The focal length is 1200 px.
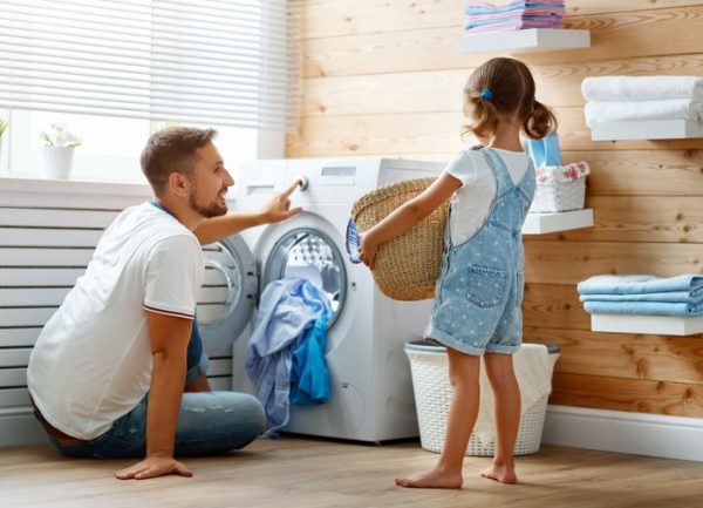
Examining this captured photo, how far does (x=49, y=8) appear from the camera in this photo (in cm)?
381

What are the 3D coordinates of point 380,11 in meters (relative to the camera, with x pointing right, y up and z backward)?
(0.10, 0.86, -4.25)

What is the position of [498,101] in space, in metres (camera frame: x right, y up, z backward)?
(0.36, 0.37, -2.95)

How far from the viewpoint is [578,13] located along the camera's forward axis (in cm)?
371

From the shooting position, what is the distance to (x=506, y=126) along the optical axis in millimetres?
2980

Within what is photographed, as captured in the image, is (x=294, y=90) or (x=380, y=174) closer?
(x=380, y=174)

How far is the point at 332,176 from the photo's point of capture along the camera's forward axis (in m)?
3.74

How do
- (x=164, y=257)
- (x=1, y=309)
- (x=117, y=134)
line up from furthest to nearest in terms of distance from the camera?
(x=117, y=134) → (x=1, y=309) → (x=164, y=257)

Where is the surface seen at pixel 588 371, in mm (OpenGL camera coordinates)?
(731, -361, -3703)

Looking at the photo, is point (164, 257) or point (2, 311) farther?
point (2, 311)

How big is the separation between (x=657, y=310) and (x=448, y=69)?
1.21 meters

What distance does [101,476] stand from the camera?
2.96m

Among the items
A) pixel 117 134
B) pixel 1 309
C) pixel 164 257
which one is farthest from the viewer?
pixel 117 134

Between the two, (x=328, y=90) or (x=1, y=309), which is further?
(x=328, y=90)

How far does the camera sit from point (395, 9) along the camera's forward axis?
13.8ft

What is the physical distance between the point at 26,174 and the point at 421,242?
61.6 inches

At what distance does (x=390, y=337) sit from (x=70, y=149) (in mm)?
1157

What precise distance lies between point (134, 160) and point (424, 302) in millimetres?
1202

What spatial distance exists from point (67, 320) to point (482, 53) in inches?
62.8

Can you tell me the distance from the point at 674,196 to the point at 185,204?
142 cm

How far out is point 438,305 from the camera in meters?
2.97

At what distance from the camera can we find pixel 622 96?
132 inches

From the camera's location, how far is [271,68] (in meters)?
4.45
